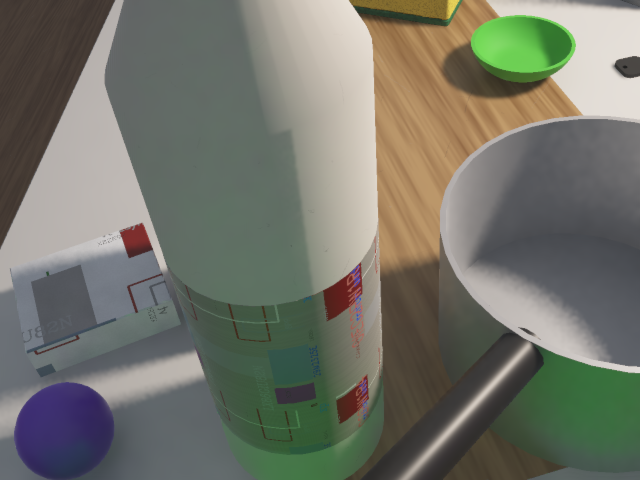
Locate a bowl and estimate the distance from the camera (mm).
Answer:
(522, 47), 631 mm

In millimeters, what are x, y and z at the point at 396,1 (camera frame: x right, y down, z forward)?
(68, -211, 670)

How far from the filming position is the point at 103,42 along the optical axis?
0.70m

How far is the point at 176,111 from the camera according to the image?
0.22m

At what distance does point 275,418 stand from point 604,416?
148mm

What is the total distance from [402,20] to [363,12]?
3.8cm

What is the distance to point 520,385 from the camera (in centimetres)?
31.8

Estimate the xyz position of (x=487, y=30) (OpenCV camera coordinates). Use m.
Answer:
(0.138, -0.173, 0.626)

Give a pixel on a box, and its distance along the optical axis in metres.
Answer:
(91, 299), 0.454 metres

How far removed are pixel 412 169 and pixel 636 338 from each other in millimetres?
194

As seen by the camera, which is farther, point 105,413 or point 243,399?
point 105,413

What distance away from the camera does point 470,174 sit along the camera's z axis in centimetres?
41.5

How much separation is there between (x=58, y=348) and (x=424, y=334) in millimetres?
213

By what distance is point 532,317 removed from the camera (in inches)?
17.56

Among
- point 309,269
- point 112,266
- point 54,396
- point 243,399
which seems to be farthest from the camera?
point 112,266

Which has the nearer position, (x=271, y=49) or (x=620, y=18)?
(x=271, y=49)

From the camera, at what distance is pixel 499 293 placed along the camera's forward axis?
46.0 centimetres

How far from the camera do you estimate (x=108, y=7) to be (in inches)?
84.71

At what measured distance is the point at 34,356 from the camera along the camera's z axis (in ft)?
1.43
